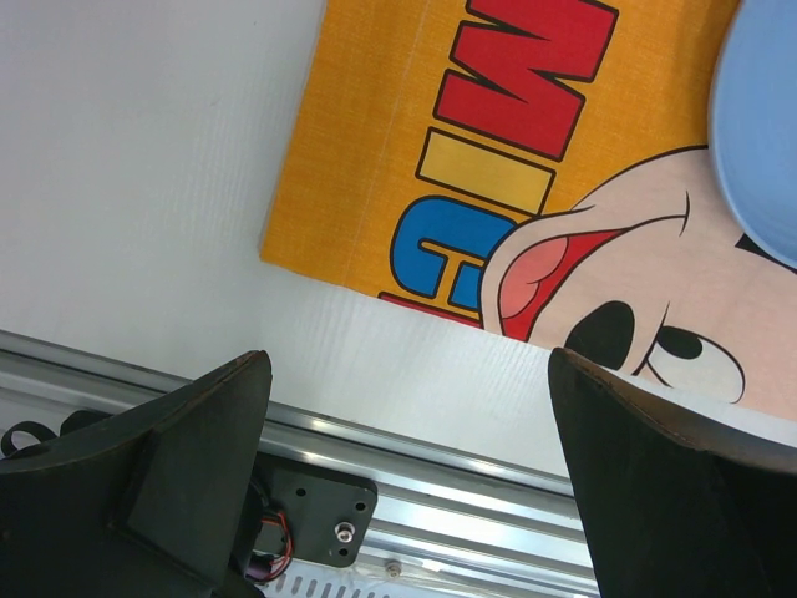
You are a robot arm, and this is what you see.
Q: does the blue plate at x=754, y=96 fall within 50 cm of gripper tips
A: Yes
